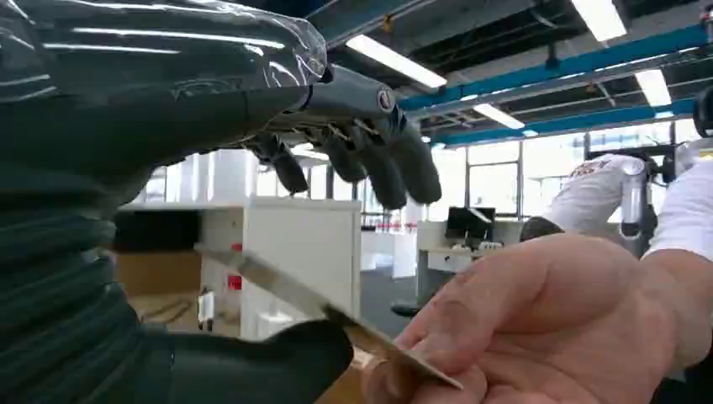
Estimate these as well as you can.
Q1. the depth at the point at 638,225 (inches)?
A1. It's about 57.3 in away.

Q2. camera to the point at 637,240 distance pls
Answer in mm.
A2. 1456 mm, roughly.

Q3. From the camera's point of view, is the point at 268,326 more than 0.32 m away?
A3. Yes.

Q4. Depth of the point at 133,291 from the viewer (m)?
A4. Estimated at 0.928 m.

